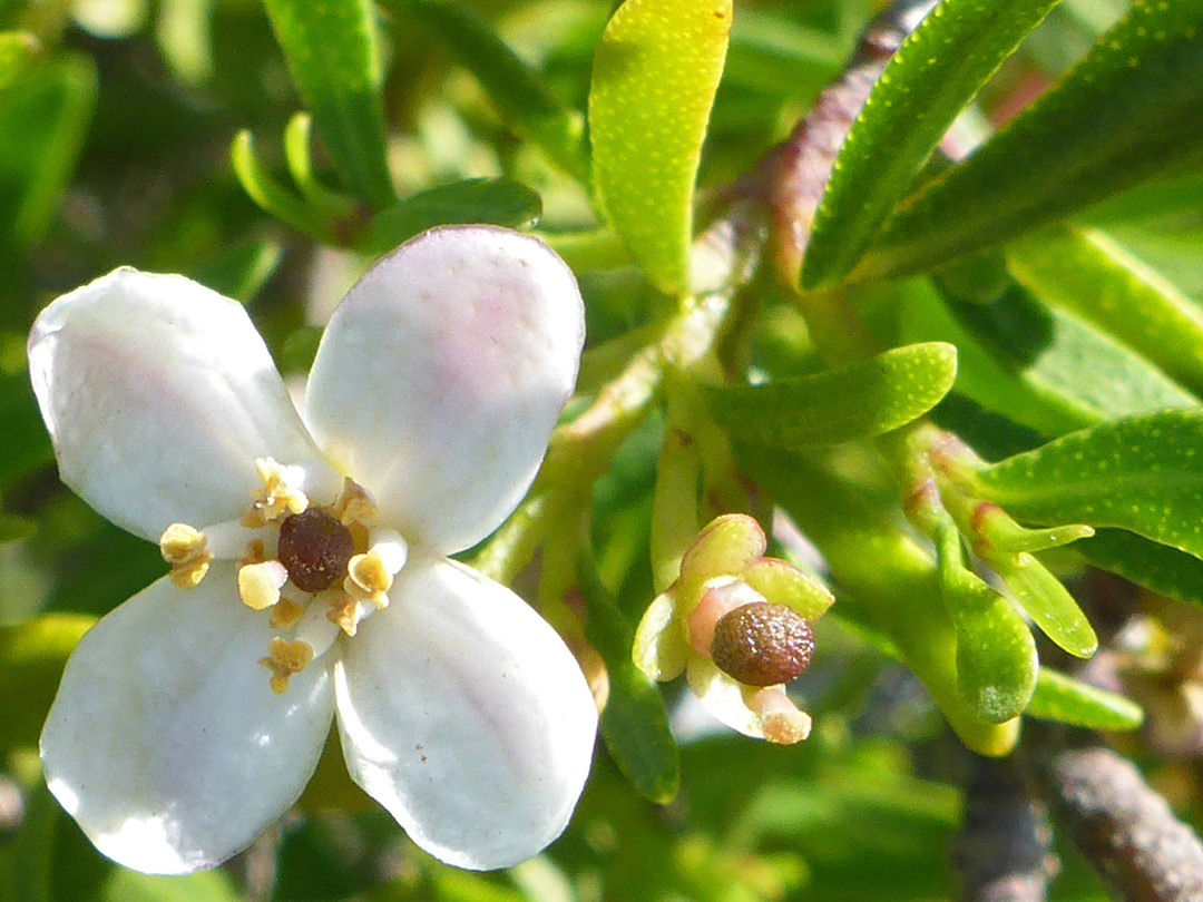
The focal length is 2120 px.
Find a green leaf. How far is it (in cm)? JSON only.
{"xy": [877, 580], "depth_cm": 4.6}
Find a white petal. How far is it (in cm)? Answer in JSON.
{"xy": [448, 378], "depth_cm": 4.3}
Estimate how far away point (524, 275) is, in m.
0.041
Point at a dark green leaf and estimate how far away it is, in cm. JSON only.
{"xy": [839, 400], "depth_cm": 4.4}
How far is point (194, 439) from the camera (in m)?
0.044
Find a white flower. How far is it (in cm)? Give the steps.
Location: (380, 616)
Endpoints: (236, 852), (375, 265)
Apparent span = √((375 − 236)² + (852 − 265)²) = 603 px
Physical span ≈ 1.2 cm
Distance from the camera = focal length × physical span / apparent span = 2120 × 1.2 / 603 = 4.2 cm
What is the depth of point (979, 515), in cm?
4.5
